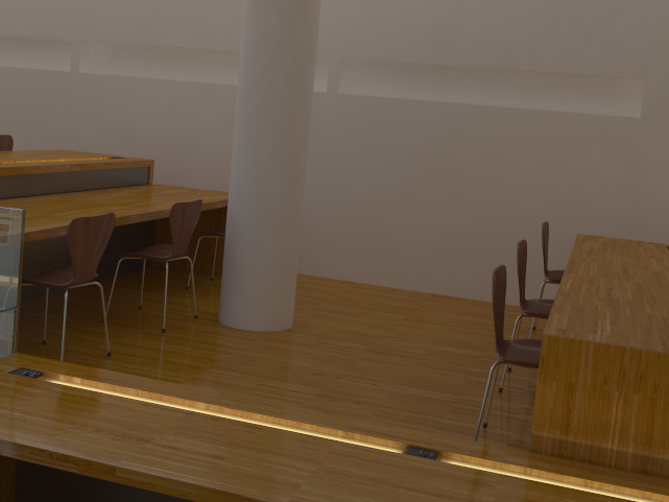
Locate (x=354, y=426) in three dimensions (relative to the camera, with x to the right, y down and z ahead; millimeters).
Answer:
(63, 568, 3051)

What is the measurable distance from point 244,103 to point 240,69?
0.20m

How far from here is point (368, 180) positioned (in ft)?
22.3

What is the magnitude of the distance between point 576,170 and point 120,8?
12.2ft

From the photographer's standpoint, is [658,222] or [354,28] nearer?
[658,222]

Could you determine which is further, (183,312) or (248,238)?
(183,312)

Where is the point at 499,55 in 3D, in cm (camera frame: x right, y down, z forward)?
(115, -136, 644)

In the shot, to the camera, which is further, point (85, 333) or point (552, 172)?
point (552, 172)

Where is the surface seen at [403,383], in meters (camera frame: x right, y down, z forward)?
(0.32, 0.62, 4.42)

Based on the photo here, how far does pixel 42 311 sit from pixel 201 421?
248cm

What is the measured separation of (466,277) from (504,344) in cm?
301

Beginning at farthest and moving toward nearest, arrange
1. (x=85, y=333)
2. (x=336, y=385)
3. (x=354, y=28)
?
(x=354, y=28) → (x=85, y=333) → (x=336, y=385)

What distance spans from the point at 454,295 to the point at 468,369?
1.98 meters

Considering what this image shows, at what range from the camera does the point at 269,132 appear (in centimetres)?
498

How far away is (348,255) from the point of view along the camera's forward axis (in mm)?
6917

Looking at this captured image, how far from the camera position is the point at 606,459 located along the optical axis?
294 cm

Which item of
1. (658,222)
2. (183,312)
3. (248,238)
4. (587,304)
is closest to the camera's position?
(587,304)

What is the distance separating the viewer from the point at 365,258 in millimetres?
6883

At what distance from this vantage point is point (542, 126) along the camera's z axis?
6415mm

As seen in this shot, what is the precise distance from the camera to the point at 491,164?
6.54 metres

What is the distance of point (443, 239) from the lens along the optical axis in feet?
22.0

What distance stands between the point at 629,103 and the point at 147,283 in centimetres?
352

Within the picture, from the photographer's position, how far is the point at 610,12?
20.4ft
